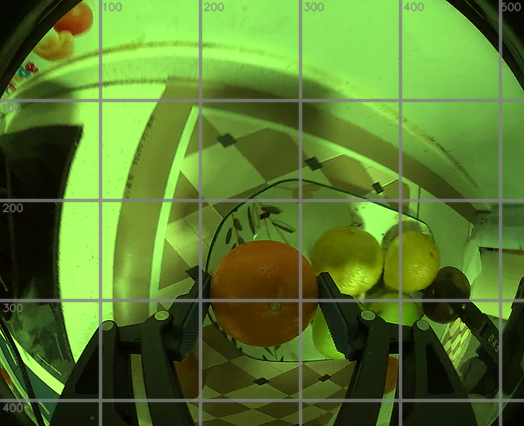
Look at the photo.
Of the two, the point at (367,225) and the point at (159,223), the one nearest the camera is the point at (159,223).
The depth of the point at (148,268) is 15.6 centimetres.
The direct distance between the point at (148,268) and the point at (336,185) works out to 19.5 centimetres.
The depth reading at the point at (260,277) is 9.4 centimetres.
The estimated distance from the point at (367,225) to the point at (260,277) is 13.8 centimetres.
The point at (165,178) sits 15.7 centimetres from the camera.
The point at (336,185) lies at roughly 18.8 centimetres from the camera.
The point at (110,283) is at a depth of 14.8 centimetres.
